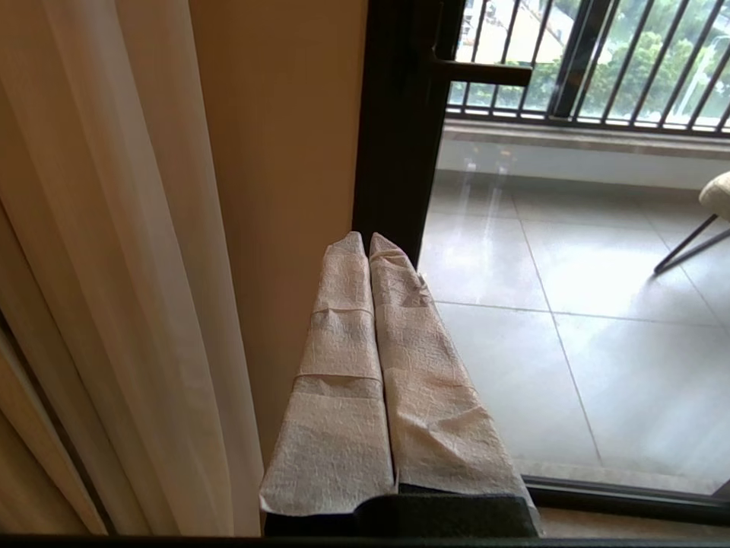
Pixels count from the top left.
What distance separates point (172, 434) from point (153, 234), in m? 0.321 metres
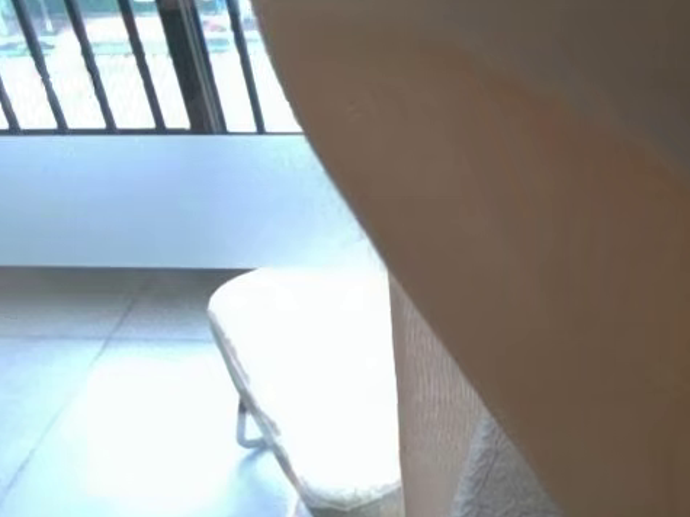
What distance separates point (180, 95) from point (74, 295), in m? 0.513 metres
